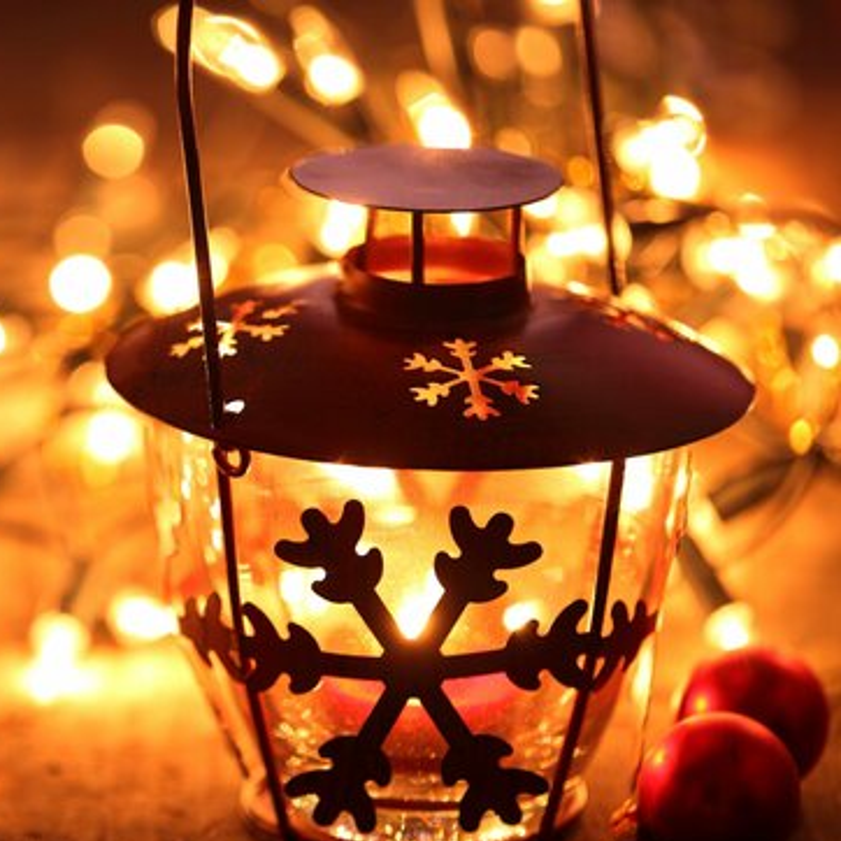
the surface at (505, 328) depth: 552 mm.
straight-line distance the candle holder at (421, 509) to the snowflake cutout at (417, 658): 28 mm.
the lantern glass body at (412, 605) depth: 554 mm.
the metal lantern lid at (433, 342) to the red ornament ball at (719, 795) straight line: 93 mm.
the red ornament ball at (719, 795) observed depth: 559 mm.
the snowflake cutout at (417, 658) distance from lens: 545 mm.
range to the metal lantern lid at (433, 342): 548 mm.
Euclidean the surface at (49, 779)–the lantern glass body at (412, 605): 99 mm.
